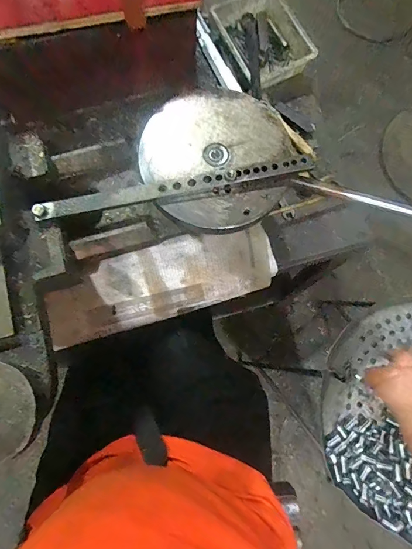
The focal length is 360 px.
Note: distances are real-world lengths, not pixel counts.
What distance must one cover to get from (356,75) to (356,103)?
0.16 m

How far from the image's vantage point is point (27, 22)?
0.44m

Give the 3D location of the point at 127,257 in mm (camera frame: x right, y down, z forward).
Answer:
(-112, -25, 518)

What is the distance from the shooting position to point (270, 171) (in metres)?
0.44

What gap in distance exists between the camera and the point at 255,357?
123.8cm

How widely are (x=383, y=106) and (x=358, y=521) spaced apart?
60.07 inches

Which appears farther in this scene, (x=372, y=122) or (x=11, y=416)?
(x=372, y=122)

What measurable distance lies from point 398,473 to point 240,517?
31.0 centimetres

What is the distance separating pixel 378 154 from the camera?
148.4 cm

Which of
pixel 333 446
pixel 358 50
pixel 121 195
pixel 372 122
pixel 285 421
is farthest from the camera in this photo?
pixel 358 50

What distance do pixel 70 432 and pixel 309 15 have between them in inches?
80.52

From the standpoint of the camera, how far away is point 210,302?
22.11 inches

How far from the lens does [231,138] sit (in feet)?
1.51

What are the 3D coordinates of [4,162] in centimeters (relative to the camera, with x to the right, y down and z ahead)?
(-23.5, -13.0, 42.1)

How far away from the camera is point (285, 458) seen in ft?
3.86

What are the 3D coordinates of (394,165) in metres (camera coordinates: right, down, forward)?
(0.772, -0.444, 1.479)

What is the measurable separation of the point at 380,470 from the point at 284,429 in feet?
2.15

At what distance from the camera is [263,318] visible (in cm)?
126.1

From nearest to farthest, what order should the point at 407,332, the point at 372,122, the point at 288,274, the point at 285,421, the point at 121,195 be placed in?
the point at 121,195, the point at 407,332, the point at 288,274, the point at 285,421, the point at 372,122

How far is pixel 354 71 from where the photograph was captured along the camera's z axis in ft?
5.41

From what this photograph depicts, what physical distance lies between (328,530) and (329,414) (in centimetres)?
85.2

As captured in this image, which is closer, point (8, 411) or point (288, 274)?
point (8, 411)

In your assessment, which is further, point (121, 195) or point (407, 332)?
point (407, 332)
